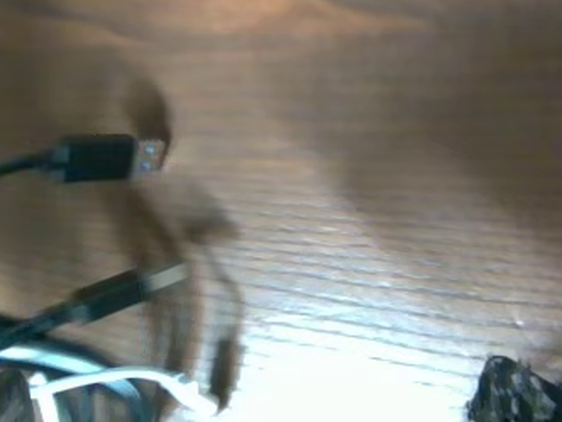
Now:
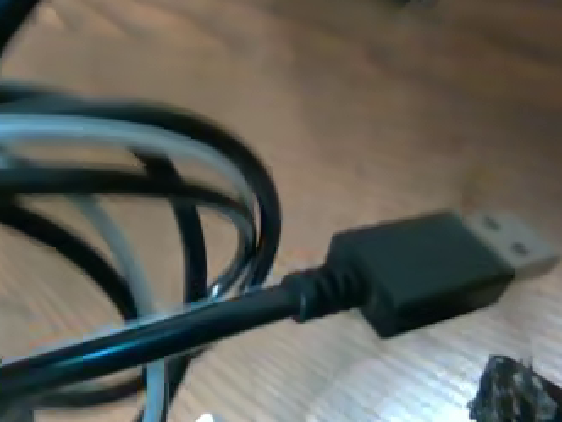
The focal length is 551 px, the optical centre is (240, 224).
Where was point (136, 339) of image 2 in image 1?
moved
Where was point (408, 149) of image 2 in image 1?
out of view
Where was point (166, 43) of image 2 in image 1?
out of view
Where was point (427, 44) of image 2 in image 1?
out of view
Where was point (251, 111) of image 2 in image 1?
out of view
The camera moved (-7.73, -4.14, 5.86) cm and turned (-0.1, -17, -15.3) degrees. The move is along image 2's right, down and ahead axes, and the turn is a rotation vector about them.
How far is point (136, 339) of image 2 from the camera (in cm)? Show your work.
Same point in image 1: it moved, so can't triangulate
Estimated depth ≈ 8.3 cm
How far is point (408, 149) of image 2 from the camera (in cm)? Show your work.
Same point in image 1: out of view, so can't triangulate
Estimated depth ≈ 19.7 cm
